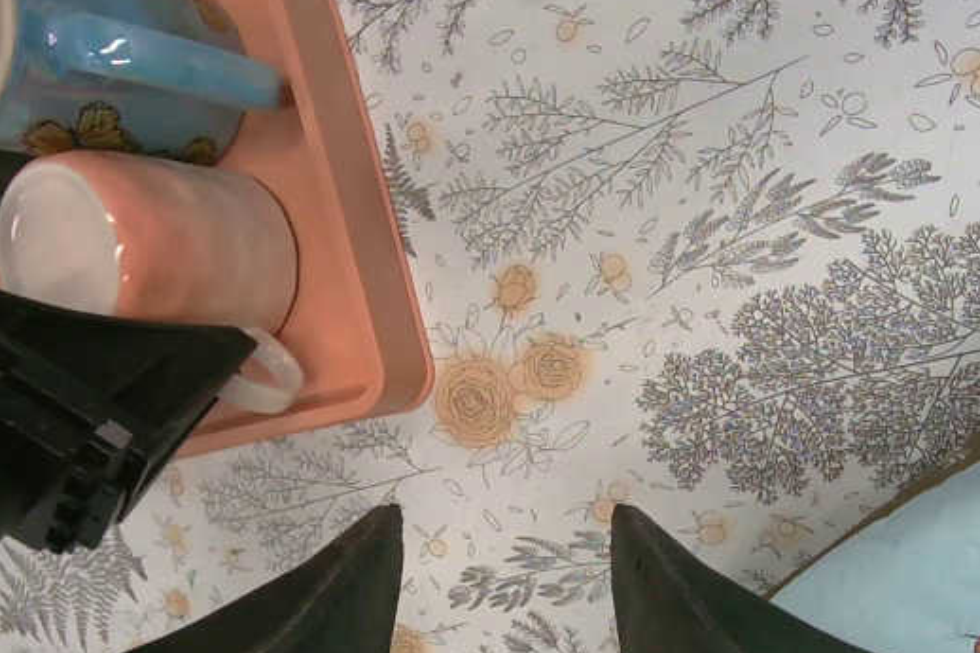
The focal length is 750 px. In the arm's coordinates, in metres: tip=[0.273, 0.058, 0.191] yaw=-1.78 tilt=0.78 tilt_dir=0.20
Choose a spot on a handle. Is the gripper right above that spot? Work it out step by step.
Handle: at (91, 44)
Going straight down, the gripper lands at: (669, 404)
Error right in the image ≈ -0.179 m
Error up in the image ≈ 0.131 m
Image right, in the arm's axes = (cos(yaw), sin(yaw)) = (cos(-1.78), sin(-1.78)) = (-0.208, -0.978)
Image up, in the arm's axes = (-sin(yaw), cos(yaw)) = (0.978, -0.208)
Move = error right · image right + error up · image up = -0.179 · (-0.208, -0.978) + 0.131 · (0.978, -0.208) = (0.165, 0.148) m
Target = tip + move = (0.273, 0.058) + (0.165, 0.148) = (0.438, 0.206) m
Length of the move = √(0.165² + 0.148²) = 0.222 m
Lined up (within 0.02 m)? 0.222 ≥ 0.02, so no
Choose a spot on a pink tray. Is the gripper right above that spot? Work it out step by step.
Pink tray: at (352, 328)
Going straight down, the gripper lands at: (669, 404)
Error right in the image ≈ -0.144 m
Error up in the image ≈ 0.031 m
Image right, in the arm's axes = (cos(yaw), sin(yaw)) = (cos(-1.78), sin(-1.78)) = (-0.208, -0.978)
Image up, in the arm's axes = (-sin(yaw), cos(yaw)) = (0.978, -0.208)
Move = error right · image right + error up · image up = -0.144 · (-0.208, -0.978) + 0.031 · (0.978, -0.208) = (0.060, 0.134) m
Target = tip + move = (0.273, 0.058) + (0.060, 0.134) = (0.333, 0.192) m
Length of the move = √(0.060² + 0.134²) = 0.147 m
Lined up (within 0.02 m)? 0.147 ≥ 0.02, so no
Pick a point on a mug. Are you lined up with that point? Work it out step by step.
Mug: at (101, 233)
Going straight down, the gripper lands at: (669, 404)
Error right in the image ≈ -0.190 m
Error up in the image ≈ 0.068 m
Image right, in the arm's axes = (cos(yaw), sin(yaw)) = (cos(-1.78), sin(-1.78)) = (-0.208, -0.978)
Image up, in the arm's axes = (-sin(yaw), cos(yaw)) = (0.978, -0.208)
Move = error right · image right + error up · image up = -0.190 · (-0.208, -0.978) + 0.068 · (0.978, -0.208) = (0.106, 0.172) m
Target = tip + move = (0.273, 0.058) + (0.106, 0.172) = (0.379, 0.230) m
Length of the move = √(0.106² + 0.172²) = 0.202 m
Lined up (within 0.02 m)? 0.202 ≥ 0.02, so no
